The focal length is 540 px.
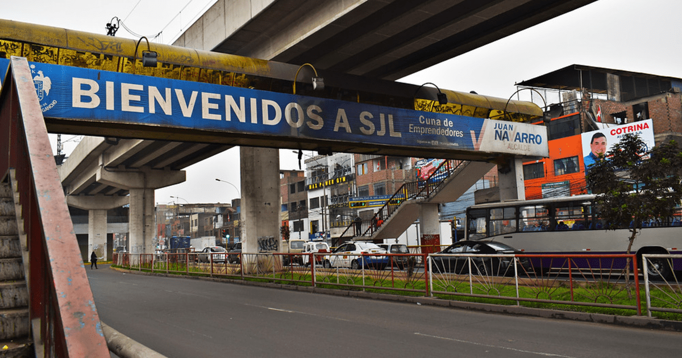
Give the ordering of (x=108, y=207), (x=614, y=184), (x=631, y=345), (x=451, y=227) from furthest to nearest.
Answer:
(x=108, y=207)
(x=451, y=227)
(x=614, y=184)
(x=631, y=345)

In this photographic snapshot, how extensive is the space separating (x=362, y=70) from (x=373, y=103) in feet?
5.29

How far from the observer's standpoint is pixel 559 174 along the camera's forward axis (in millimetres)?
44188

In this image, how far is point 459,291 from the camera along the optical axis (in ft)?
47.8

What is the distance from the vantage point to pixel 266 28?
738 inches

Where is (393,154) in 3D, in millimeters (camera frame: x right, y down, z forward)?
(2101, -999, 21641)

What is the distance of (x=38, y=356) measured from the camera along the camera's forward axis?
3656 millimetres

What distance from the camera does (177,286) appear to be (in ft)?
72.7

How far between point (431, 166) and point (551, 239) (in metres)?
36.7

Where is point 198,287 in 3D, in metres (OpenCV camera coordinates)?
(-5.73, 4.34, 21.48)

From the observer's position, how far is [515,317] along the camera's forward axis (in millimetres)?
12391

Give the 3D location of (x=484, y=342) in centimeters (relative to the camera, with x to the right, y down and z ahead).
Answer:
(244, 277, 909)

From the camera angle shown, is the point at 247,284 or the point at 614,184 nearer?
the point at 614,184

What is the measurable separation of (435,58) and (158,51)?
10.2 metres

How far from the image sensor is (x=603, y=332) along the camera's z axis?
1012 cm

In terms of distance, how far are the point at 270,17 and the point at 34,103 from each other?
1429cm

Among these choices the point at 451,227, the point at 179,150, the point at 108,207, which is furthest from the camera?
the point at 108,207

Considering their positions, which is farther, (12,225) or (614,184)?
(614,184)

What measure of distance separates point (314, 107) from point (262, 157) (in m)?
7.97

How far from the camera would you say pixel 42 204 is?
306 centimetres

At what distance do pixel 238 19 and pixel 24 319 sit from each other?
15.6m

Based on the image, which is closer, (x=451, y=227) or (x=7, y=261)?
(x=7, y=261)

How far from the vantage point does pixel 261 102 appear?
17.1 m
